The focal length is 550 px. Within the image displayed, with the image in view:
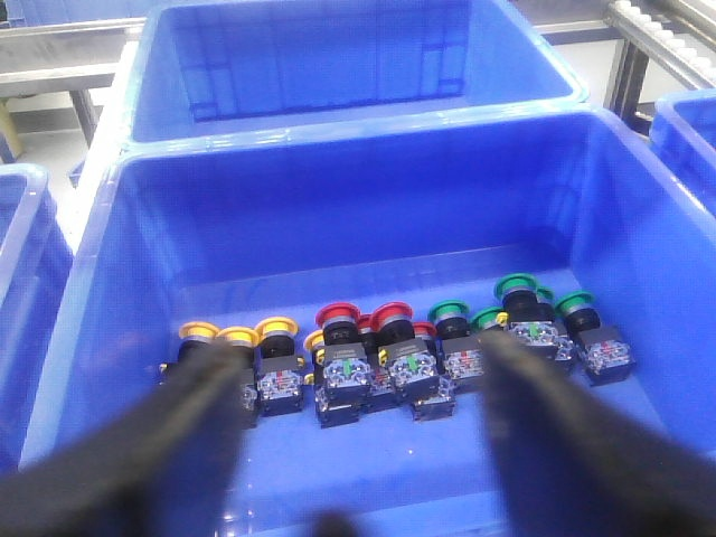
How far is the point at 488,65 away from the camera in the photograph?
71.3 centimetres

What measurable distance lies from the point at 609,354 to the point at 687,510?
1.405 ft

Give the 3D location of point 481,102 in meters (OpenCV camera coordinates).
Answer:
(0.166, -0.191, 0.743)

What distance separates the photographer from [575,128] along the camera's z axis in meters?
0.485

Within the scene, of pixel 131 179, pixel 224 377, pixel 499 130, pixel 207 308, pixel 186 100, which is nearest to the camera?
pixel 224 377

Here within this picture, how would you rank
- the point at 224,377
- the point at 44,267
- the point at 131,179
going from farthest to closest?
the point at 131,179, the point at 44,267, the point at 224,377

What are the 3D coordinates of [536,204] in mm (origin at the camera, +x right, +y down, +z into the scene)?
(176, -39, 546)

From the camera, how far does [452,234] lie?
1.824ft

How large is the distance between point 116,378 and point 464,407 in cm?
26.8

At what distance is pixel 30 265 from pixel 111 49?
2.486 feet

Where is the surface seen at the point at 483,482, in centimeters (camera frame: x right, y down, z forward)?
(9.3, 17.9, 41.3)

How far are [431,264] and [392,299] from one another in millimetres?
61

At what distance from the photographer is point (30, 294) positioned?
14.74 inches

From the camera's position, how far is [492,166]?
0.504 meters

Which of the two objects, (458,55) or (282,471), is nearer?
(282,471)

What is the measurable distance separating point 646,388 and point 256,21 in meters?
0.596

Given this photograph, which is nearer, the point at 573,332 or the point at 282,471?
the point at 282,471

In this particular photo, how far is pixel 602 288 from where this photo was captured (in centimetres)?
50.3

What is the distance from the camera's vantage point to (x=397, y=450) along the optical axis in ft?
1.415

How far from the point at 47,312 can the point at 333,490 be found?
0.245 meters

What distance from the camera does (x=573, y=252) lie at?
0.548 metres

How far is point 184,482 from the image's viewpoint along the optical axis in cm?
8.9

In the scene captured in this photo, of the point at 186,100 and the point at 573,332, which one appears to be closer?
the point at 573,332
